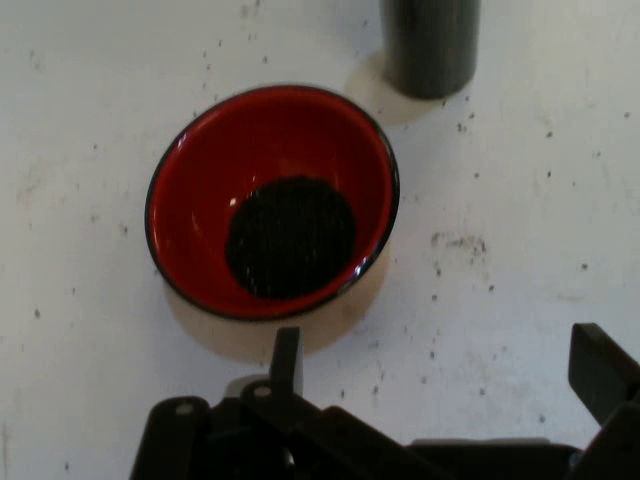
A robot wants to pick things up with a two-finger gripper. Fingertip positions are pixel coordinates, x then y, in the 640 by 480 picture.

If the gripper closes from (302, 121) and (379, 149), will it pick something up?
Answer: No

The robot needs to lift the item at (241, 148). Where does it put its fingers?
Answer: [[288, 212], [400, 145]]

